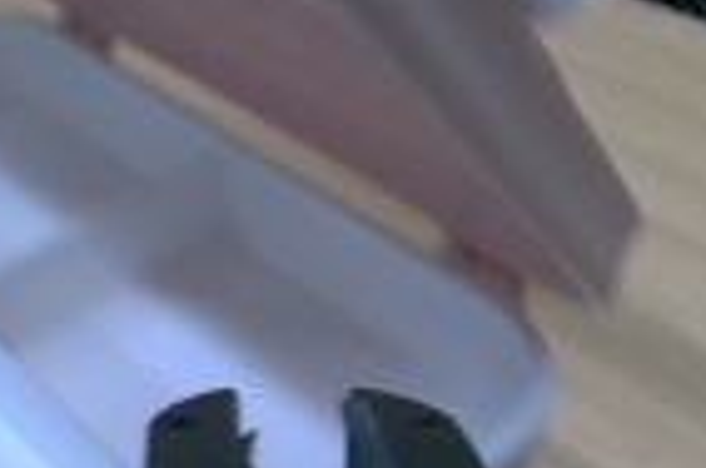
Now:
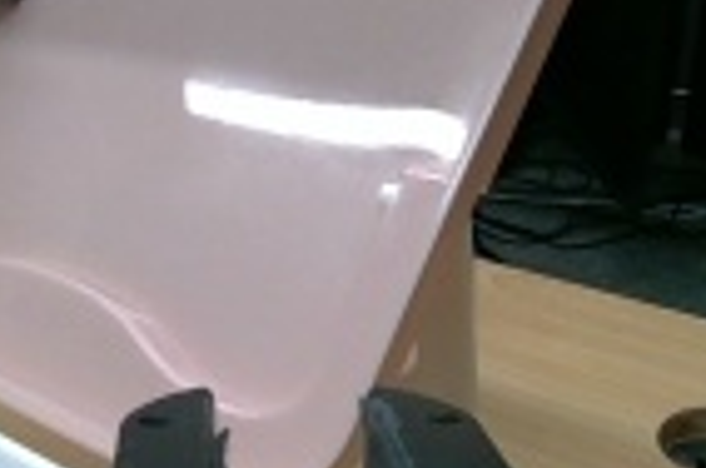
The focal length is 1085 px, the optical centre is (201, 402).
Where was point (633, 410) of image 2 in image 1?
out of view
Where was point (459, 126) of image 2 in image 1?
moved
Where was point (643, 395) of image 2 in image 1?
out of view
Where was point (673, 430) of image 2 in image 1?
out of view
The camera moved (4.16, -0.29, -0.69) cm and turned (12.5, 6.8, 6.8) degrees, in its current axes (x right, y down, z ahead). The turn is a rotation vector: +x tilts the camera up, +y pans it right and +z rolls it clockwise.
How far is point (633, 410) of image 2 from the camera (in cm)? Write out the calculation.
Match in image 1: out of view, so can't triangulate
Depth ≈ 44.4 cm
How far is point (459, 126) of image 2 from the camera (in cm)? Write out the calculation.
Match in image 1: it moved, so can't triangulate
Depth ≈ 23.8 cm
